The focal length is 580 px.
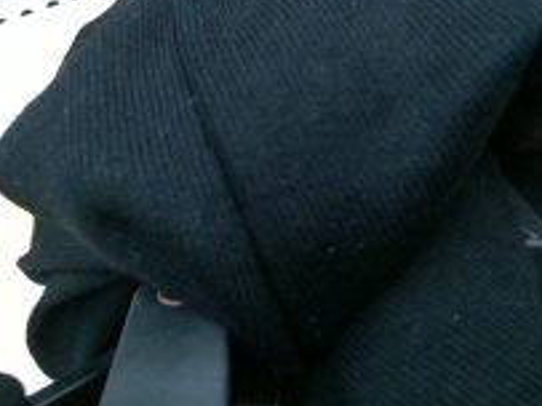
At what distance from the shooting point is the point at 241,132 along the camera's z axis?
0.068 meters

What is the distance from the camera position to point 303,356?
0.068 meters

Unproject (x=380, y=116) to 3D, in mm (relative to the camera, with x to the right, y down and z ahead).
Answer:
(13, -10, 68)

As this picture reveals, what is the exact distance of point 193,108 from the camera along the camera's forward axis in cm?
7.1

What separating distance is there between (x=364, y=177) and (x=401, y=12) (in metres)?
0.024

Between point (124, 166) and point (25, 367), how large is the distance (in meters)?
0.226

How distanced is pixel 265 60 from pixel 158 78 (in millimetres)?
14

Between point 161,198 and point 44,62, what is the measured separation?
1.050 feet

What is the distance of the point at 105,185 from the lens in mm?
72

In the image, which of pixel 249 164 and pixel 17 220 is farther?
pixel 17 220

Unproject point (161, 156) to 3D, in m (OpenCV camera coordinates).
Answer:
(-0.013, -0.006, 0.070)

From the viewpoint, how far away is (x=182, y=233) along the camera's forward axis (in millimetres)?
67

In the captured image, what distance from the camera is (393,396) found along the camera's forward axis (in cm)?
6.3

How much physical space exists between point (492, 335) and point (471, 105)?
0.026 meters

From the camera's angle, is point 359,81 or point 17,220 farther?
point 17,220

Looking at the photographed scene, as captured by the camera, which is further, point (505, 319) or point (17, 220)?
point (17, 220)

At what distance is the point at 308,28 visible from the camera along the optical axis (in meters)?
0.074

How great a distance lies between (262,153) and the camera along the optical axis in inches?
2.63

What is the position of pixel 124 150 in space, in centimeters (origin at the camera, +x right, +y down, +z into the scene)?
(-1.8, -0.7, 7.2)

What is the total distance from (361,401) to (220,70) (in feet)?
0.139

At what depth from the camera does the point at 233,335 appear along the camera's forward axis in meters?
0.070
